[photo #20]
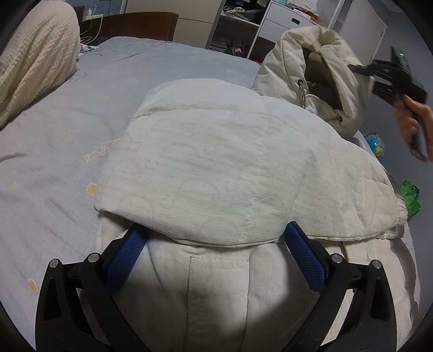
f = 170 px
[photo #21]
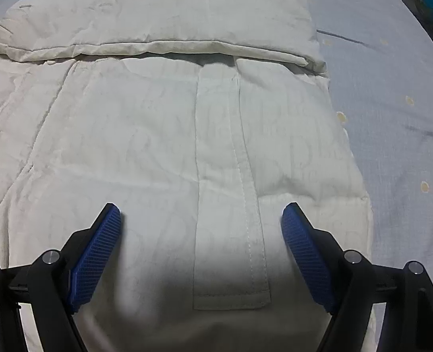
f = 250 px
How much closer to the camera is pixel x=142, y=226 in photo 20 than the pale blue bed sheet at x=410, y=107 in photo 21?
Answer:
11.9 centimetres
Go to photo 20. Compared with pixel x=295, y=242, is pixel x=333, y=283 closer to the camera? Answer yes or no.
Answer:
yes
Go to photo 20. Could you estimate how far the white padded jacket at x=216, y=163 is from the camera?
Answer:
10.2 centimetres
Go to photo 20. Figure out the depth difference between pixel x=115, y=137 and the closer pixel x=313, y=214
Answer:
6.2 centimetres
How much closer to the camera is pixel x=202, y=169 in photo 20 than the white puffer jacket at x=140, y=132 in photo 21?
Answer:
6.5 centimetres
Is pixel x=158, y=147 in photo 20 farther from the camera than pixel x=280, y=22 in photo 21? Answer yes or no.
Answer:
no
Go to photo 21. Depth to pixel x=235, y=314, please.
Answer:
10.5 centimetres
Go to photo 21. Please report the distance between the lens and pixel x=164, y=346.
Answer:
9.6 centimetres
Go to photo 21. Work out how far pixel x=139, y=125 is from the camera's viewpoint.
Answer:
16.7 centimetres
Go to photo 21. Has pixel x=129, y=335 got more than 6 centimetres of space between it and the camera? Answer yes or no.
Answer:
yes
